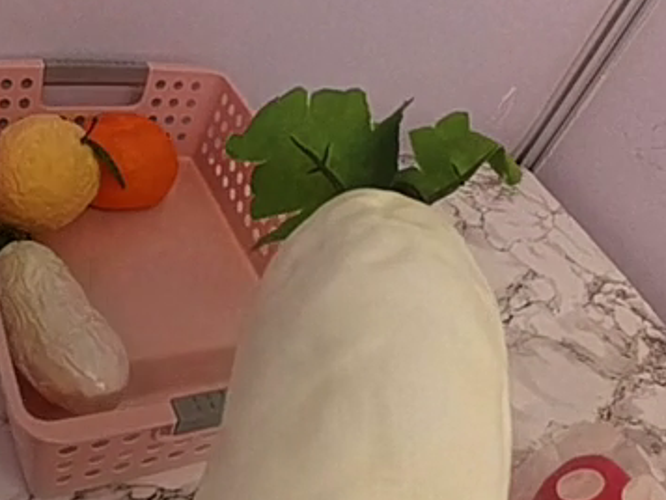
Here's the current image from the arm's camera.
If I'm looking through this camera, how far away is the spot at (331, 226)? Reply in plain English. Somewhere near 0.113 m.
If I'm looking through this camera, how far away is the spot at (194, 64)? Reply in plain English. Somewhere near 0.491 m.
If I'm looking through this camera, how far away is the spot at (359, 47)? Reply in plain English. Somewhere near 0.572 m.
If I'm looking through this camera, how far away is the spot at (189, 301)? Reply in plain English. Somewhere near 0.403 m.
